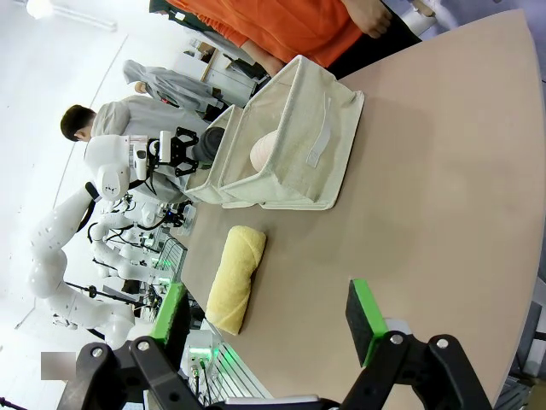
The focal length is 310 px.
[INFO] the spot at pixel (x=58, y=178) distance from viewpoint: 4.1 m
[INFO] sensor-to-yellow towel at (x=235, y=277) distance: 0.6 m
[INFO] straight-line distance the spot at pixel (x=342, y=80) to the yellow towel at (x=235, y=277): 0.4 m
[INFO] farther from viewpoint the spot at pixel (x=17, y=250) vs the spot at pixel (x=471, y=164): the spot at pixel (x=17, y=250)
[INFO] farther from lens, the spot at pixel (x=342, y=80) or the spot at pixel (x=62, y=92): the spot at pixel (x=62, y=92)
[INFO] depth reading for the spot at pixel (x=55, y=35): 3.7 m
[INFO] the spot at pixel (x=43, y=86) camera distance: 3.8 m
